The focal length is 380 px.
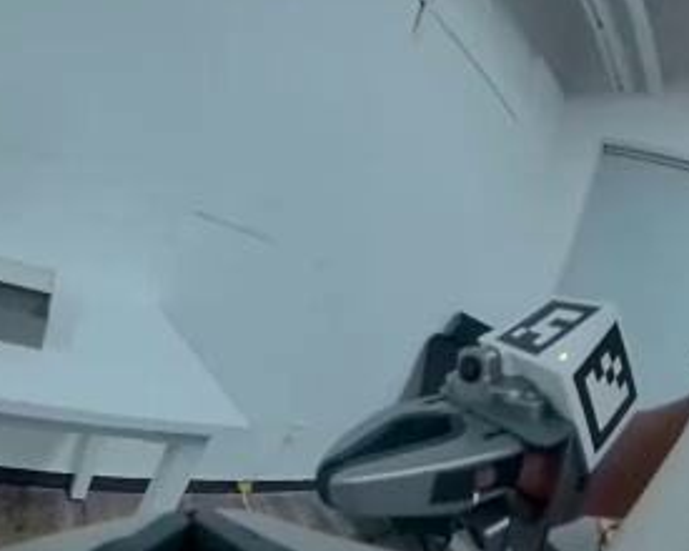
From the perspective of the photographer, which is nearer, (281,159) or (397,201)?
(281,159)

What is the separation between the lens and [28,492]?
0.747 metres

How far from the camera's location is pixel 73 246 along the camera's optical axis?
75.4 centimetres

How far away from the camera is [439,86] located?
1.472 metres

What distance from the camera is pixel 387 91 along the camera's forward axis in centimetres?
130.0

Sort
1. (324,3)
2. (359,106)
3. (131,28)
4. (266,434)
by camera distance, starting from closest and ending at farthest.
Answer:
1. (131,28)
2. (324,3)
3. (359,106)
4. (266,434)

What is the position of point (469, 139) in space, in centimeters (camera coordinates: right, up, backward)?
(54.4, 56.9, -167.9)

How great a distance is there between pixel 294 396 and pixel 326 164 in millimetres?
855

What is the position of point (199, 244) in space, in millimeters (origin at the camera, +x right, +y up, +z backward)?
(-388, 95, -991)

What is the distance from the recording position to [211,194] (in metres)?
0.977

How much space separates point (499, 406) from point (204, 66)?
984 millimetres

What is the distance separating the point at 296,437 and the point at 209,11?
152.4 cm

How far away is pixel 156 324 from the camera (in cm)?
80.1

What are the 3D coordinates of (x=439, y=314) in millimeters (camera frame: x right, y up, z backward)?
(458, -179, -1912)

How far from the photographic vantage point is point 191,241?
973 mm

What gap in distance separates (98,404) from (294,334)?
3.083 feet

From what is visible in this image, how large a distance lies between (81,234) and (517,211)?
208.3 centimetres

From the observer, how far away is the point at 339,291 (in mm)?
1408

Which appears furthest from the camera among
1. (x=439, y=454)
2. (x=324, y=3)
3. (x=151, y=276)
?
(x=324, y=3)

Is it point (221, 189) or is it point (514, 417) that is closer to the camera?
point (514, 417)

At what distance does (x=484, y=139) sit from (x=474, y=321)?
2.847 feet

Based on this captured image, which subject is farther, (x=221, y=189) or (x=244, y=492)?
(x=244, y=492)

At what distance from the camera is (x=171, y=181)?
0.892 metres
